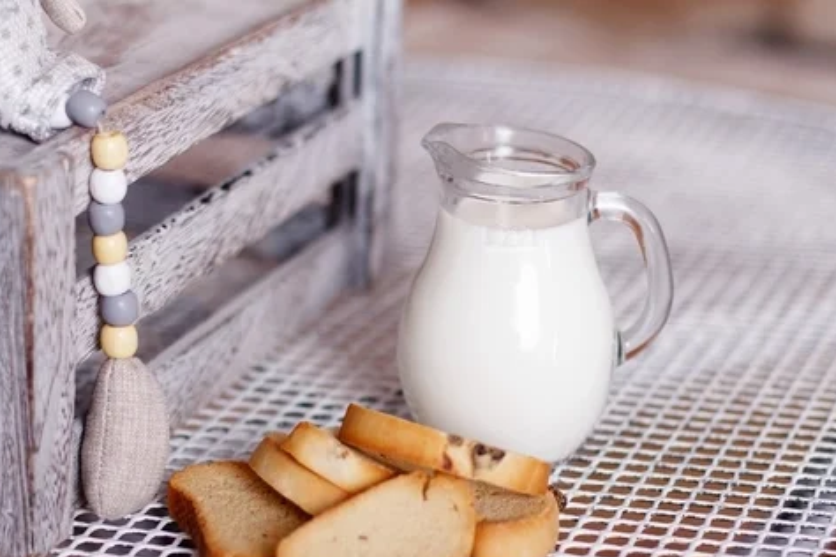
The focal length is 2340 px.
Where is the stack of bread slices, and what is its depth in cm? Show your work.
Location: (365, 517)
Edges: (179, 524), (563, 506)
Apparent size = √((563 − 179)² + (524 − 506)²) = 384 px
Actual size ≈ 14.5 cm
Depth = focal length × actual size / apparent size = 2340 × 14.5 / 384 = 88.4 cm
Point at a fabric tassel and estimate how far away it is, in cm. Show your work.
Location: (124, 439)
Edges: (117, 517), (133, 358)
Apparent size = √((133 − 117)² + (517 − 358)²) = 160 px
Actual size ≈ 6.1 cm
Depth = focal length × actual size / apparent size = 2340 × 6.1 / 160 = 89.2 cm
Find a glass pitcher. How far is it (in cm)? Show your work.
Location: (521, 293)
Edges: (517, 452), (528, 131)
Apparent size = √((528 − 517)² + (452 − 131)²) = 321 px
Actual size ≈ 12.9 cm
Depth = focal length × actual size / apparent size = 2340 × 12.9 / 321 = 94.0 cm
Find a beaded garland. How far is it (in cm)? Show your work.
Location: (120, 376)
Edges: (96, 94), (127, 513)
Apparent size = √((127 − 96)² + (513 − 94)²) = 420 px
Actual size ≈ 16.1 cm
Depth = focal length × actual size / apparent size = 2340 × 16.1 / 420 = 89.7 cm
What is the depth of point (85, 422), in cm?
89.7
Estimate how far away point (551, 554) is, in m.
0.896
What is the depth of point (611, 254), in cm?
123.6
